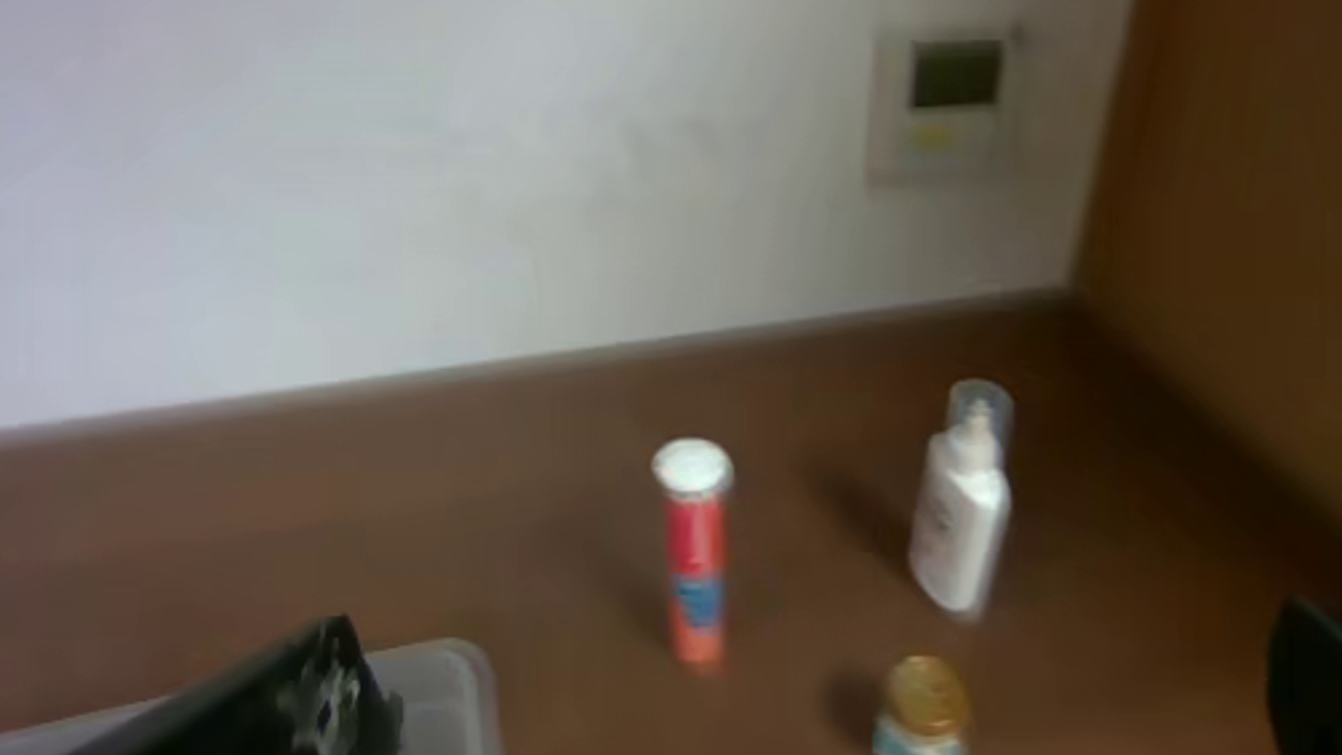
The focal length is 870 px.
between the small gold-lidded jar at 927,708 and the white bottle at 961,500 which is further from camera
As for the small gold-lidded jar at 927,708 and the white bottle at 961,500, the farther away is the white bottle.
the white bottle at 961,500 how wide
A gripper closing on the white bottle at 961,500 needs an opening of about 2.0 inches.
Give me the direct distance from the white bottle at 961,500 to the small gold-lidded jar at 927,708.
Straight-line distance, the white bottle at 961,500 to the small gold-lidded jar at 927,708: 4.5 inches.
